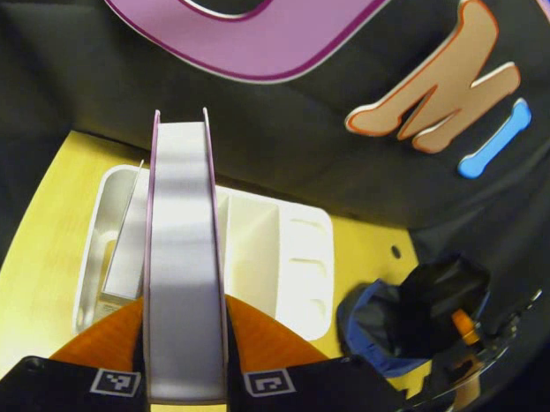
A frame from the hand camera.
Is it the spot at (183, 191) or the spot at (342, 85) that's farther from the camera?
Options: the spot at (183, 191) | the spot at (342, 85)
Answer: the spot at (342, 85)
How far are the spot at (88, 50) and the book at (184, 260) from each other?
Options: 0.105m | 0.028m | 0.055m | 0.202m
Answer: 0.202m
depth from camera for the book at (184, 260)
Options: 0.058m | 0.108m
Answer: 0.108m
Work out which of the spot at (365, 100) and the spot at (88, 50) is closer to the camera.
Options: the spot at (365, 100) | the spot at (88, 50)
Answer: the spot at (88, 50)
